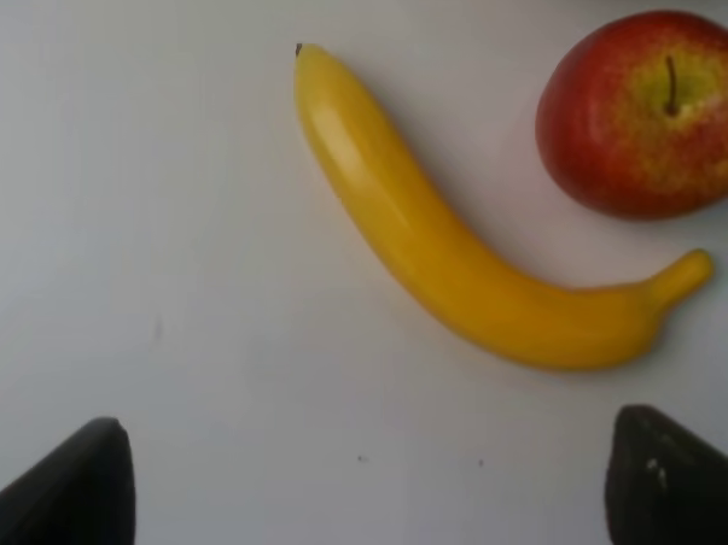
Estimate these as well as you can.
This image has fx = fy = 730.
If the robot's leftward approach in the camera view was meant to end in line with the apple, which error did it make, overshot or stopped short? overshot
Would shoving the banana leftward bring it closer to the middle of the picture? yes
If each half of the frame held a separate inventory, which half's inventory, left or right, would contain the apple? right
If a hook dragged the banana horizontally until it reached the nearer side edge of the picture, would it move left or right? right
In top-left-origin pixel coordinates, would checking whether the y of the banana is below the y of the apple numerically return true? no
